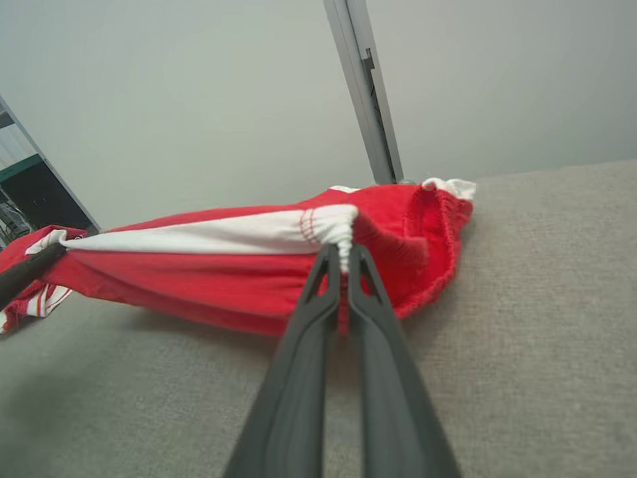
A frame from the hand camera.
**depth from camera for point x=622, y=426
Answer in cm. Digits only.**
12.3

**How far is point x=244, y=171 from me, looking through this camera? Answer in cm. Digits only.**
80.0

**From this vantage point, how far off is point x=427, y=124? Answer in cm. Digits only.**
58.5

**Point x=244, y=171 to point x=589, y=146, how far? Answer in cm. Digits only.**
70.4

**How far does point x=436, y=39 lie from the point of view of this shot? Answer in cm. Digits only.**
50.1

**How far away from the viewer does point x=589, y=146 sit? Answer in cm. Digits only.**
50.1

